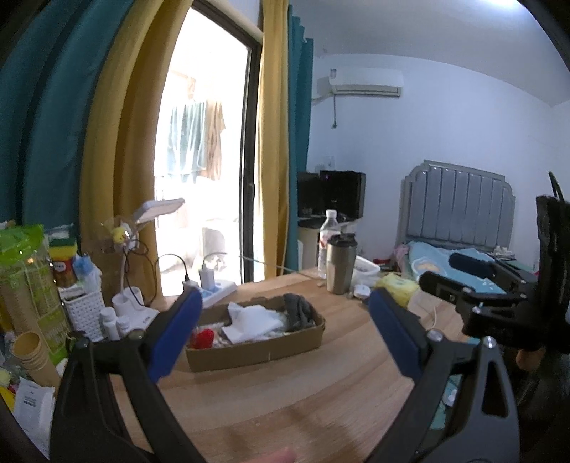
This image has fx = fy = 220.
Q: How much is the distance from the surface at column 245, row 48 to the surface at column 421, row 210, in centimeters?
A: 221 centimeters.
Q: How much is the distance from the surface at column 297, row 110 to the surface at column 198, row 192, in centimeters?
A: 110 centimeters.
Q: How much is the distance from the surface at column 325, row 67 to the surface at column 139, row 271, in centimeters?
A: 272 centimeters.
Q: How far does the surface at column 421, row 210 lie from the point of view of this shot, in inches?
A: 76 inches.
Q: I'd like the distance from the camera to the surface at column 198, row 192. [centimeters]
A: 178 centimeters.
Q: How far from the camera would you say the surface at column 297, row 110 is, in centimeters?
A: 166 centimeters.
